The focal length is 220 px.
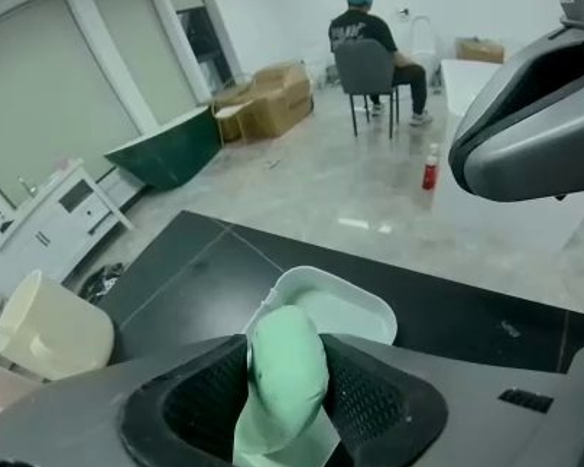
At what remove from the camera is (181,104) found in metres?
2.460

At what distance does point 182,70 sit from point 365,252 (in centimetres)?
317.8

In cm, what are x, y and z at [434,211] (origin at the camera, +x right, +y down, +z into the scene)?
(80.5, -11.8, 112.7)

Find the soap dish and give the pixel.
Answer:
(354, 302)

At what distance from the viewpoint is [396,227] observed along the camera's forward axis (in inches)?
44.67

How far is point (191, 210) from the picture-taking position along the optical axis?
5.741ft

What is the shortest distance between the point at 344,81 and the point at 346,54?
0.222 metres

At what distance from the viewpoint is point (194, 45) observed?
2.405 m

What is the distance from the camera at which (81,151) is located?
1621 millimetres

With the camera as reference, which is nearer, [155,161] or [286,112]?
[155,161]

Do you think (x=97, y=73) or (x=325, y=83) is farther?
(x=325, y=83)

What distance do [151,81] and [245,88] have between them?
1189mm

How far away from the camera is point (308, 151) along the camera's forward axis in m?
1.938

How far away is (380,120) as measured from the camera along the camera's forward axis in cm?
206.4

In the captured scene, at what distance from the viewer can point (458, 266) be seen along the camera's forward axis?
0.883 m

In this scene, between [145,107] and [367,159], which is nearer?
[367,159]

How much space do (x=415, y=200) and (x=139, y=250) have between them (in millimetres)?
2042

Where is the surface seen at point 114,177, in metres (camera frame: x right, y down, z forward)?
(-1.930, -0.614, 1.931)
